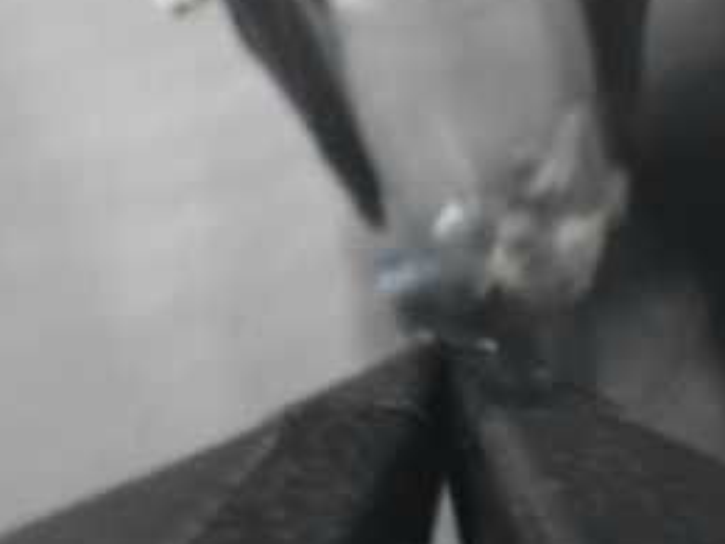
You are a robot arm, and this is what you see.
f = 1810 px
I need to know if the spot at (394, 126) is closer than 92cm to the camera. Yes.
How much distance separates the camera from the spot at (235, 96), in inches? 21.5in.
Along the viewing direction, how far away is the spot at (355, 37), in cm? 40.7cm.
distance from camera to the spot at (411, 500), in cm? 13.2cm.
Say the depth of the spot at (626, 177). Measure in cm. 47.4cm.
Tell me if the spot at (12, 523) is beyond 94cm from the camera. No.
